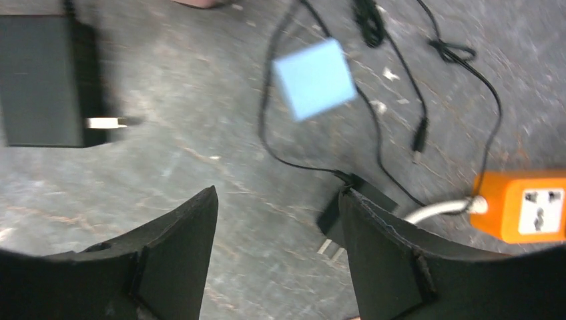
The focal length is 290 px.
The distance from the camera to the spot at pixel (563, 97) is 23.3 cm.
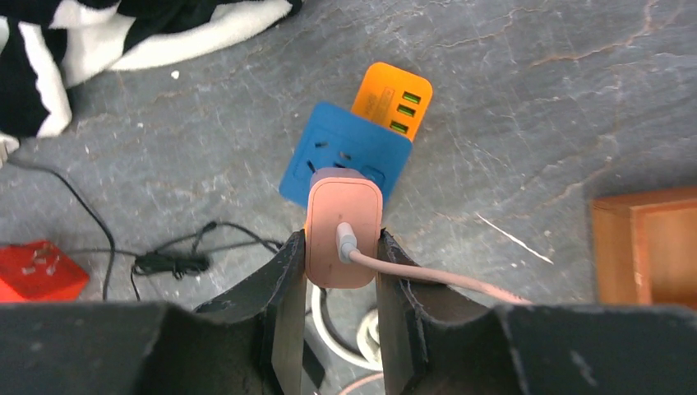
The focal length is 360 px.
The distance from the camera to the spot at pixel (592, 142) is 26.0 cm.
